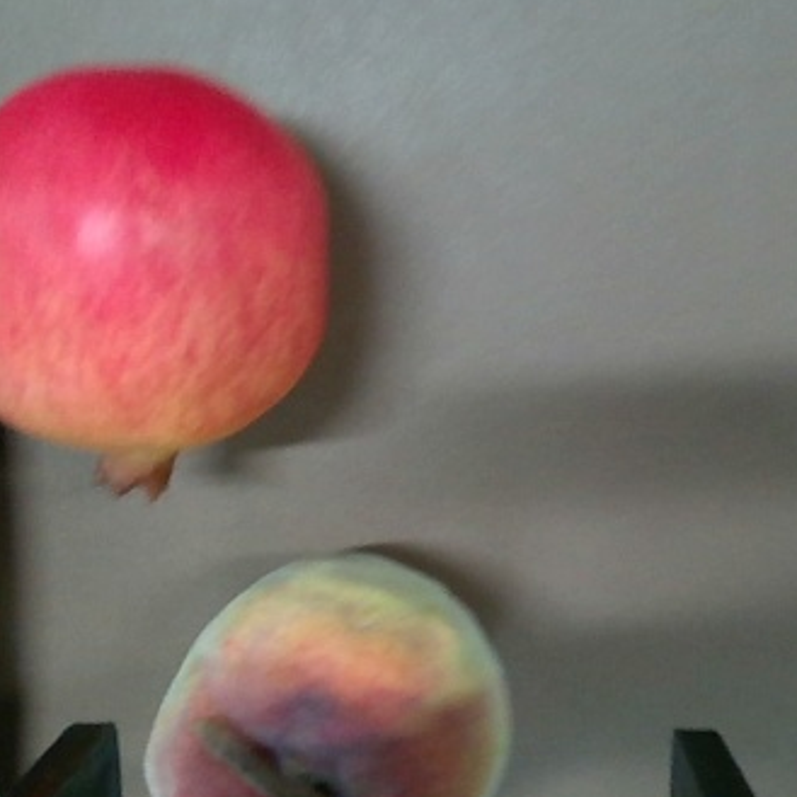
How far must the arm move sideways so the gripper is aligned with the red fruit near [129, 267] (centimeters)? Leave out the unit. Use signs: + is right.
-4.5
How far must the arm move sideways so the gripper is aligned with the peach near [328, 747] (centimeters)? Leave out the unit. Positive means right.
-1.6
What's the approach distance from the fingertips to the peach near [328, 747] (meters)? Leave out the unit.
0.016
